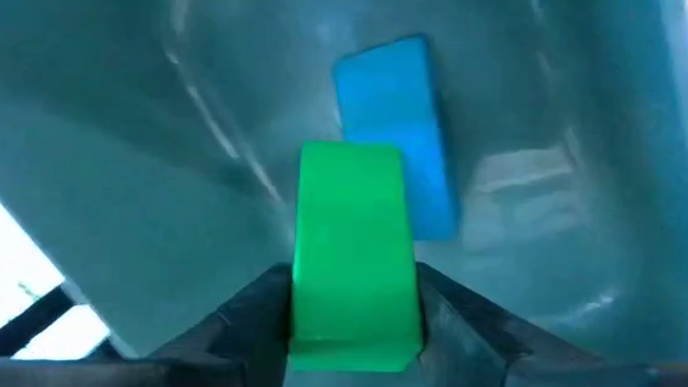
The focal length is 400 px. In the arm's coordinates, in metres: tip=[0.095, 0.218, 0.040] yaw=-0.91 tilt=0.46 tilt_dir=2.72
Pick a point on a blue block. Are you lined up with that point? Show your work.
Blue block: at (397, 130)
Spot straight below the gripper: (353, 282)
Offset right in the picture ≈ 0.002 m
Offset up in the picture ≈ 0.033 m
Picture right, in the arm's axes = (cos(yaw), sin(yaw)) = (cos(-0.91), sin(-0.91)) = (0.614, -0.790)
Picture up, in the arm's axes = (-sin(yaw), cos(yaw)) = (0.790, 0.614)
Move = offset right × picture right + offset up × picture up = 0.002 × (0.614, -0.790) + 0.033 × (0.790, 0.614) = (0.027, 0.019) m
New position = tip + move = (0.095, 0.218) + (0.027, 0.019) = (0.122, 0.237) m
Length of the move = √(0.027² + 0.019²) = 0.033 m
Lined up (within 0.02 m)? 0.033 ≥ 0.02, so no
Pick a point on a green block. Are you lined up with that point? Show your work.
Green block: at (353, 254)
Spot straight below the gripper: (353, 282)
Offset right in the picture ≈ 0.001 m
Offset up in the picture ≈ 0.014 m
Picture right, in the arm's axes = (cos(yaw), sin(yaw)) = (cos(-0.91), sin(-0.91)) = (0.614, -0.790)
Picture up, in the arm's axes = (-sin(yaw), cos(yaw)) = (0.790, 0.614)
Move = offset right × picture right + offset up × picture up = 0.001 × (0.614, -0.790) + 0.014 × (0.790, 0.614) = (0.012, 0.008) m
New position = tip + move = (0.095, 0.218) + (0.012, 0.008) = (0.107, 0.226) m
Length of the move = √(0.012² + 0.008²) = 0.014 m
Lined up (within 0.02 m)? 0.014 < 0.02, so yes
